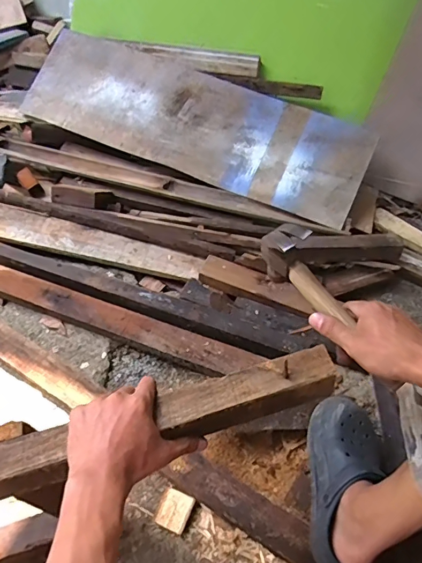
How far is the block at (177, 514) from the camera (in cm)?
75.0
